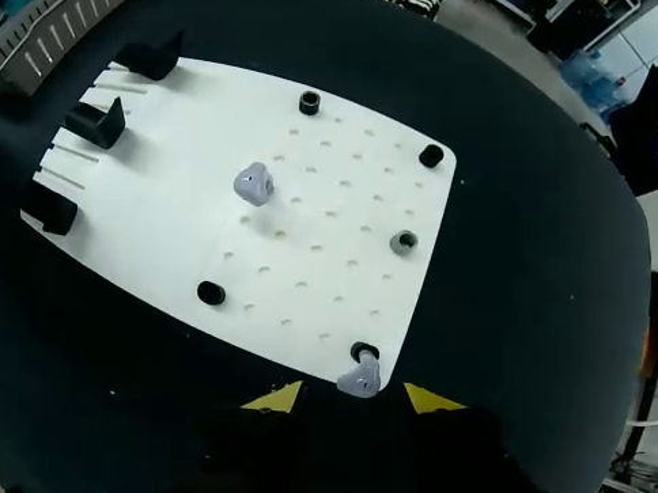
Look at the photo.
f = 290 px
Does the gap between the lens and the lavender earbud located at 358,376 exceed 4.7 cm?
Yep
Does the gap between the lens and the board located at 322,249 exceed 22 cm?
Nope
Does the gap between the lens and point 182,222 exceed 28 cm?
Nope
Does the gap between the lens and point 386,154 exceed 8 cm?
Yep
Does the gap between the lens and point 594,334 exceed 10 cm?
Yep
Does the gap between the lens and point 222,315 exceed 23 cm?
Nope
How far does point 445,284 lie from the point of view of this shot?
15.9 cm
From this vantage point, how far off is point 510,374?
15.2 cm
